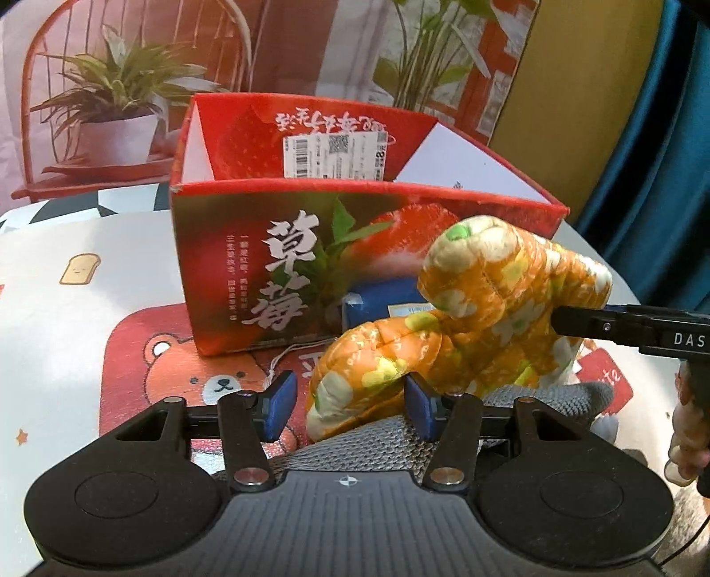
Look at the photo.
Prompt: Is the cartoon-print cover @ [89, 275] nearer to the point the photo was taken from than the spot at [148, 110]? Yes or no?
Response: yes

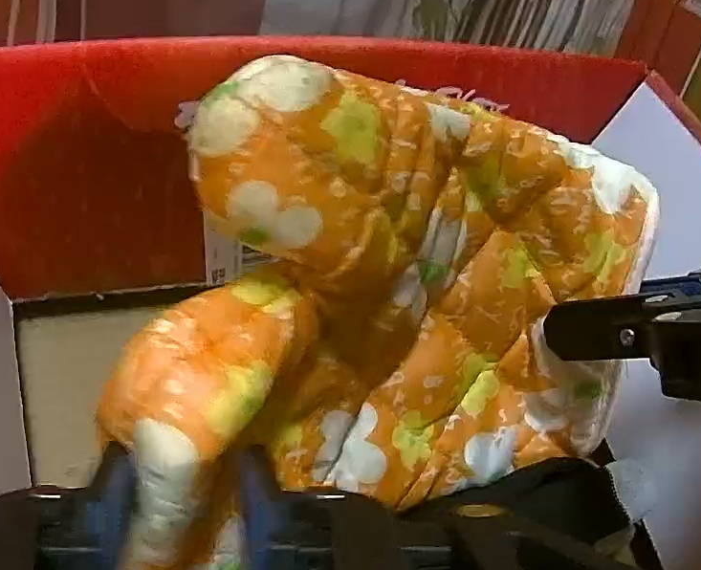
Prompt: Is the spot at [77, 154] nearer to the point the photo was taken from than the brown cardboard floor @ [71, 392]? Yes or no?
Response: yes

